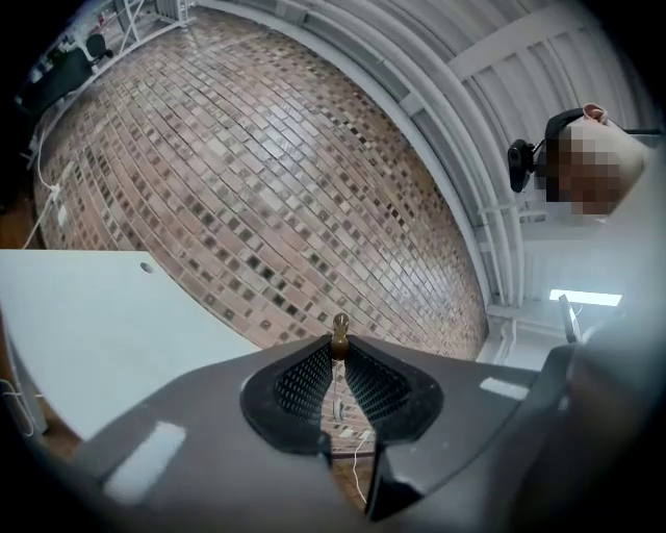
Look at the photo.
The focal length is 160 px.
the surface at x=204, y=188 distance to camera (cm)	50
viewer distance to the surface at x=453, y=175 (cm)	121
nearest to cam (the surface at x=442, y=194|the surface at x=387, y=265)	surface at x=387, y=265
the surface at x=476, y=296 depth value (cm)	156
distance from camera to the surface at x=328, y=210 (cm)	73
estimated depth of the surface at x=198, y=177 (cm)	49
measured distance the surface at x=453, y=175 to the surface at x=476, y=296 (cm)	147
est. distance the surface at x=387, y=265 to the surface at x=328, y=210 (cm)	46
